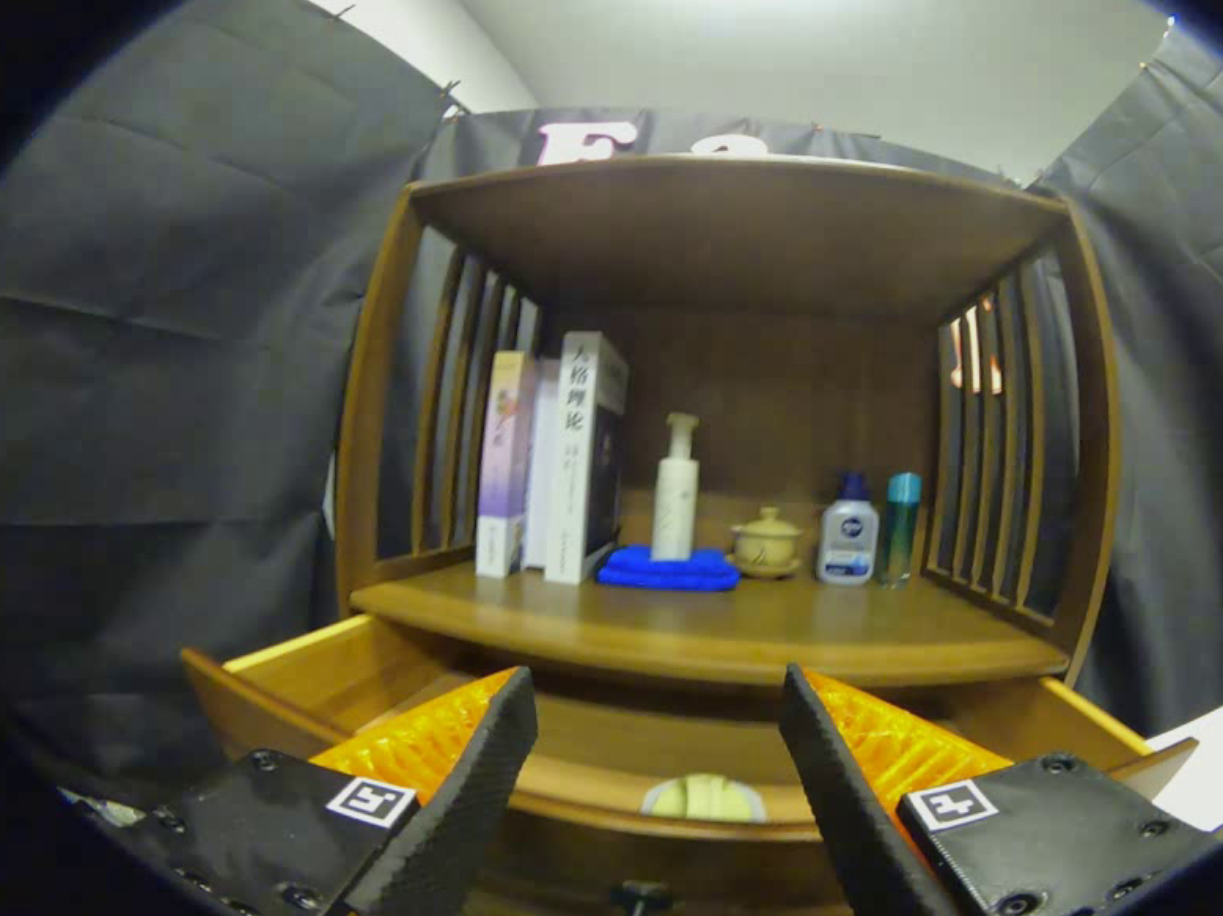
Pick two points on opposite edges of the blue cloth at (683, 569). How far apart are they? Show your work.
True size ≈ 12.6 cm
Edges: (604, 564), (738, 573)
Size in the image = sqrt((738 - 604)^2 + (573 - 564)^2) = 134 px
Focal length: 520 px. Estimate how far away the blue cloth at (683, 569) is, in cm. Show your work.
Depth = focal length * true size / size in the image = 520 * 12.6 / 134 = 48.9 cm
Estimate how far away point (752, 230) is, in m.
0.41
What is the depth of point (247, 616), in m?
0.62
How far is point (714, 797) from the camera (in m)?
0.24
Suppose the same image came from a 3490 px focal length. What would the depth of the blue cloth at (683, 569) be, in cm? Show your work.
Depth = focal length * true size / size in the image = 3490 * 12.6 / 134 = 328.2 cm
